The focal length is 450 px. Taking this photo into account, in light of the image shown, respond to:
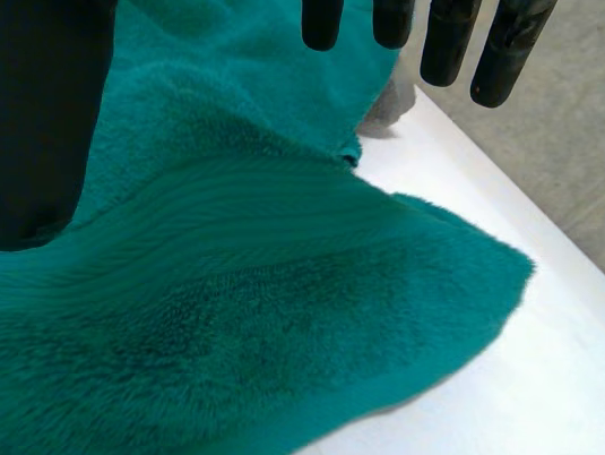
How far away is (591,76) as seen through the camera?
0.57 metres

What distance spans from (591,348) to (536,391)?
0.425 ft

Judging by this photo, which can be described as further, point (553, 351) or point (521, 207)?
point (521, 207)

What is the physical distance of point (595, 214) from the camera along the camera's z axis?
568mm

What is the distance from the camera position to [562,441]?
24.5 cm

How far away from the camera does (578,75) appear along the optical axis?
0.58 metres

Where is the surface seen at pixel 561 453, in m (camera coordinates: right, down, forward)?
(0.136, 0.119, 0.238)

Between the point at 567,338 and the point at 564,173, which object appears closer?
the point at 567,338

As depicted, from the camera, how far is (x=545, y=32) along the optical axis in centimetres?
60.5

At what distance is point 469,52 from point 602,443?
586 millimetres

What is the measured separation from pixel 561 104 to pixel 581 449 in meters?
0.49

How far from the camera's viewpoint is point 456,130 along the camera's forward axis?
0.67m

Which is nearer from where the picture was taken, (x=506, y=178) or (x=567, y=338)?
(x=567, y=338)

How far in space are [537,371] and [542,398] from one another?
0.92 inches

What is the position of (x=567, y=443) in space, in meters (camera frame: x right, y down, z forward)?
(0.145, 0.118, 0.247)

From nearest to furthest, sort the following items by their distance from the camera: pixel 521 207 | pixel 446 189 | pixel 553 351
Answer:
1. pixel 553 351
2. pixel 446 189
3. pixel 521 207

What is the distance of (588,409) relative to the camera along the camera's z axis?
0.936 ft

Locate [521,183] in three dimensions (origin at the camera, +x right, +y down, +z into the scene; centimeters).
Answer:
(31.4, -6.3, 63.1)

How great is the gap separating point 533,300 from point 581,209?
0.30 meters

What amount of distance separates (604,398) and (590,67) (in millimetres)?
450

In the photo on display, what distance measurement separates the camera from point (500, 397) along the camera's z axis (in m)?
0.24

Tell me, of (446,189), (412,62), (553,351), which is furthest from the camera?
(412,62)

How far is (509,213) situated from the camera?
0.51m
